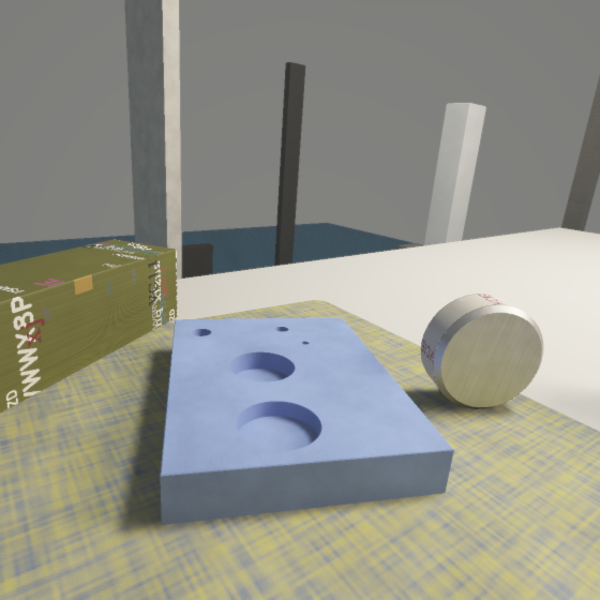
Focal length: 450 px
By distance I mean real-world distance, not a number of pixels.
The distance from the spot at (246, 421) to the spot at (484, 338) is 17.8 centimeters.
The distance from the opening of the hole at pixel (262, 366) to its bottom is 1.4 centimeters.
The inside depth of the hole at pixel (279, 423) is 1.1 centimeters.
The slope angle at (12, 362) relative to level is 90 deg.
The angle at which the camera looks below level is 18 deg.
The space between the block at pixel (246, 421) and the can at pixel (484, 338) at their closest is 3.3 centimeters.
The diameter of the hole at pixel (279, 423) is 4.9 centimeters.
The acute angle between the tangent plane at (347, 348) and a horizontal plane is 0 deg.
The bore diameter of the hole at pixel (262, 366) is 4.7 centimeters.
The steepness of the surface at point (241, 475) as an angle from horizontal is 90 deg.
